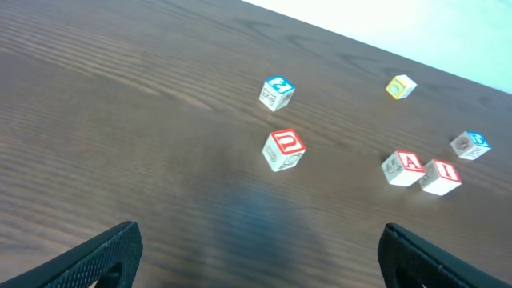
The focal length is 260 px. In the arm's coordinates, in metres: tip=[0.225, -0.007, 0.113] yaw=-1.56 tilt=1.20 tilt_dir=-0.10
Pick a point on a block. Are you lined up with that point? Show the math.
Block: at (283, 148)
Where the gripper would land if it went straight down: below the picture
Offset right in the picture: about 0.053 m
Offset up in the picture: about 0.131 m
Picture right, in the arm's axes = (cos(yaw), sin(yaw)) = (cos(-1.56), sin(-1.56)) = (0.011, -1.000)
Picture up, in the arm's axes = (-sin(yaw), cos(yaw)) = (1.000, 0.011)
Move = offset right * picture right + offset up * picture up = 0.053 * (0.011, -1.000) + 0.131 * (1.000, 0.011) = (0.132, -0.052) m
Target = tip + move = (0.225, -0.007) + (0.132, -0.052) = (0.357, -0.059) m
Length of the move = sqrt(0.132^2 + (-0.052)^2) = 0.142 m
Lined up (within 0.02 m)? 0.142 >= 0.02, so no
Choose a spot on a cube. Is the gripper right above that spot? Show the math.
Cube: at (402, 167)
Where the gripper would land if it went straight down: below the picture
Offset right in the picture: about 0.199 m
Offset up in the picture: about 0.139 m
Picture right, in the arm's axes = (cos(yaw), sin(yaw)) = (cos(-1.56), sin(-1.56)) = (0.011, -1.000)
Picture up, in the arm's axes = (-sin(yaw), cos(yaw)) = (1.000, 0.011)
Move = offset right * picture right + offset up * picture up = 0.199 * (0.011, -1.000) + 0.139 * (1.000, 0.011) = (0.141, -0.197) m
Target = tip + move = (0.225, -0.007) + (0.141, -0.197) = (0.366, -0.204) m
Length of the move = sqrt(0.141^2 + (-0.197)^2) = 0.242 m
Lined up (within 0.02 m)? 0.242 >= 0.02, so no
